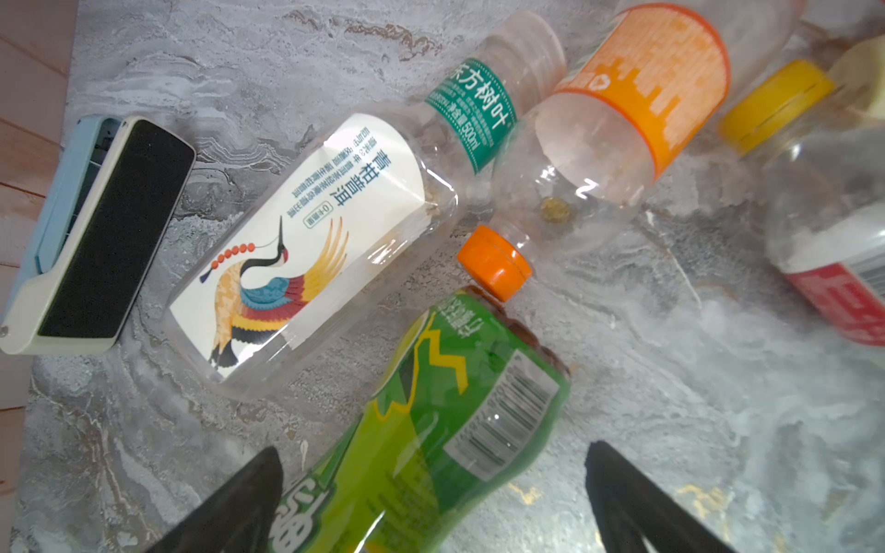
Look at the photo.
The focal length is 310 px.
Question: To stop the yellow cap located at <800, 85> from being pushed sideways into the orange-label bottle located at <656, 72>, which side of the yellow cap located at <800, 85> should a stopper go on, left or right, as the camera sees it?
Answer: left

Question: Is the list [the orange-label bottle located at <656, 72>, the yellow cap located at <800, 85>] already sorted by image x from largest to smallest, with x growing rightward?
Answer: no

